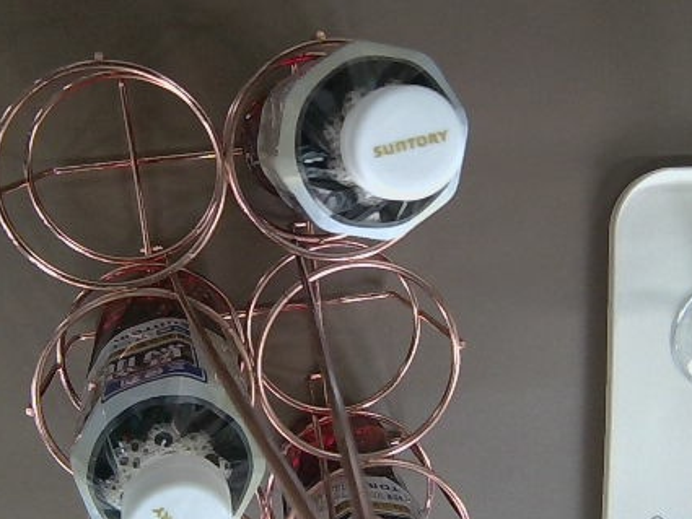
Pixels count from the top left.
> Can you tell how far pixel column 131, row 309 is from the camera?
It's 35.3cm away.
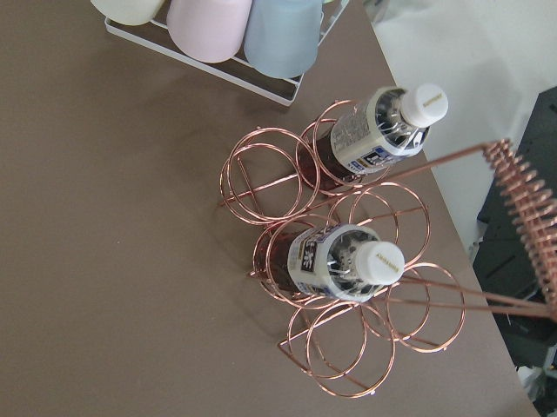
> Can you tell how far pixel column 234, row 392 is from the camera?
It's 44.8cm away.
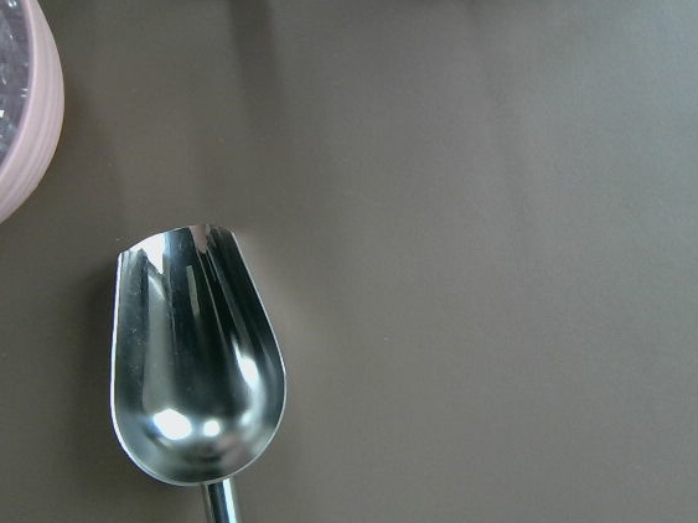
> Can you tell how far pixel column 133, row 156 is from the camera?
It's 35.8cm away.
